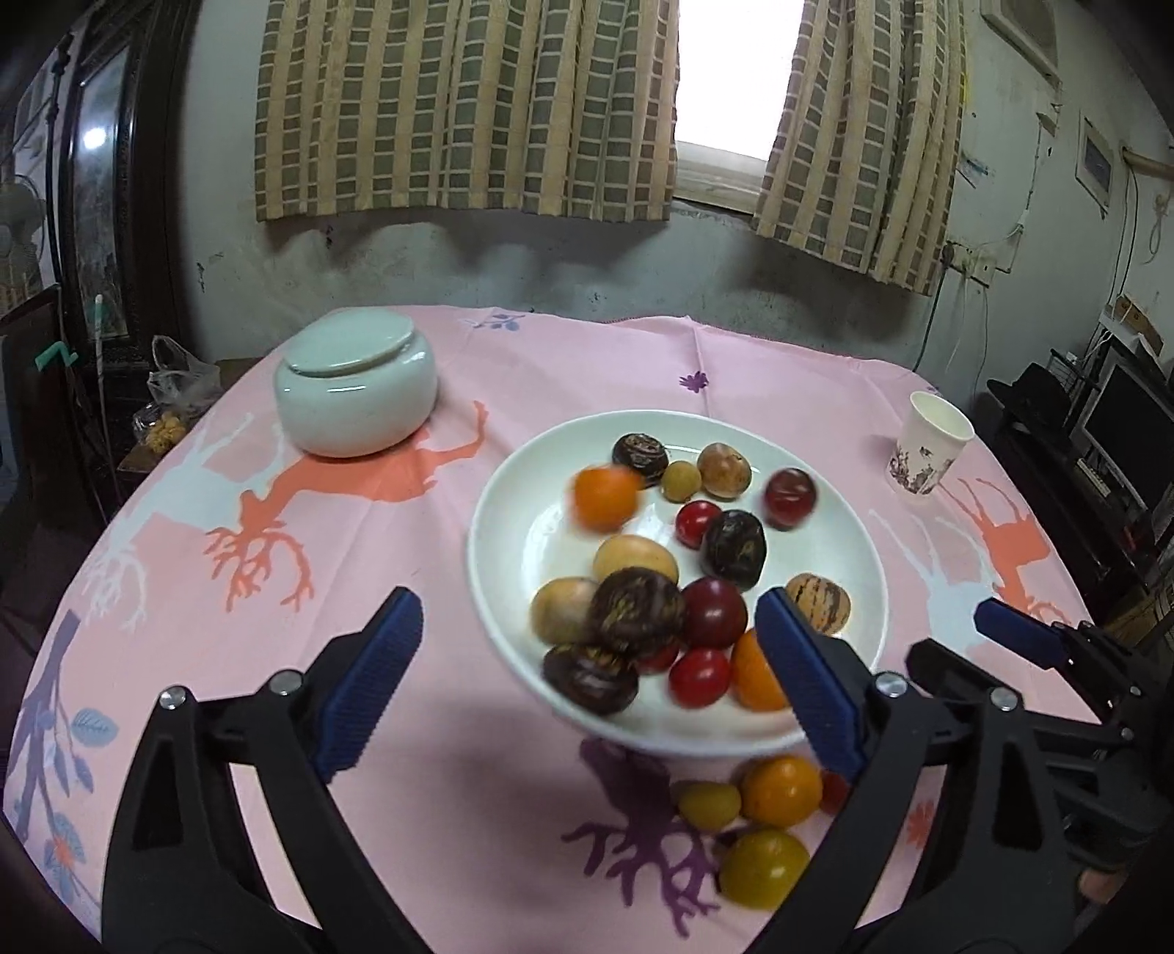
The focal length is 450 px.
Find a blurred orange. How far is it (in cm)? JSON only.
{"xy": [604, 497], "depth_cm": 26.3}
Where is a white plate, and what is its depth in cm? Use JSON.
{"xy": [513, 557], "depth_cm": 25.5}
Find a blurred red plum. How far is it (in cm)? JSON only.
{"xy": [789, 497], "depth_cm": 28.4}
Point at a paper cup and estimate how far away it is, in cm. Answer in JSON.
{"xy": [928, 452], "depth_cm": 30.8}
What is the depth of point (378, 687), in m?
0.083
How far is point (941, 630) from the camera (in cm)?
23.6
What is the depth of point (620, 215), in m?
0.725
